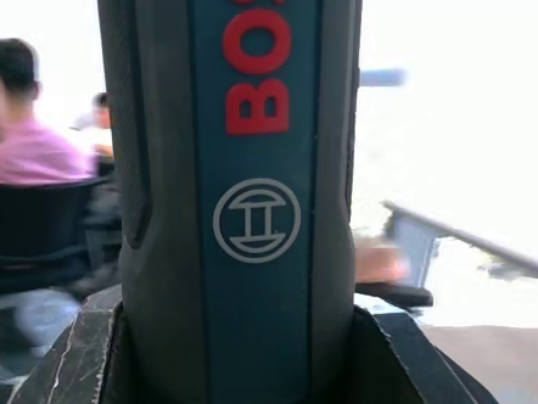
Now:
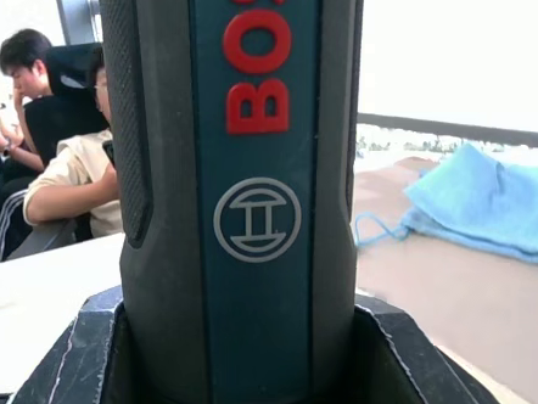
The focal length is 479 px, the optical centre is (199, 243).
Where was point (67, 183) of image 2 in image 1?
hidden
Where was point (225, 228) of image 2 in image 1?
moved
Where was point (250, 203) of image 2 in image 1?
moved
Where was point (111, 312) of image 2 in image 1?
on the gripper
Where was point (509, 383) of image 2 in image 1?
out of view
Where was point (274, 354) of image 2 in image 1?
on the gripper
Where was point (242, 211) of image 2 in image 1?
moved
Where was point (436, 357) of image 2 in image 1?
on the gripper
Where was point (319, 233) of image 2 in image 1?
on the gripper
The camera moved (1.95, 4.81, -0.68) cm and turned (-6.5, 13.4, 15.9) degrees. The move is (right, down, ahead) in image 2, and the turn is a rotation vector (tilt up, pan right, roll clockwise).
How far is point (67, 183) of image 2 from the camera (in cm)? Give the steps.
In image 1: hidden, so can't triangulate
Estimated depth ≈ 112.3 cm
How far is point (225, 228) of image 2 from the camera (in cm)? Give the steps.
In image 1: it moved, so can't triangulate
Estimated depth ≈ 6.3 cm
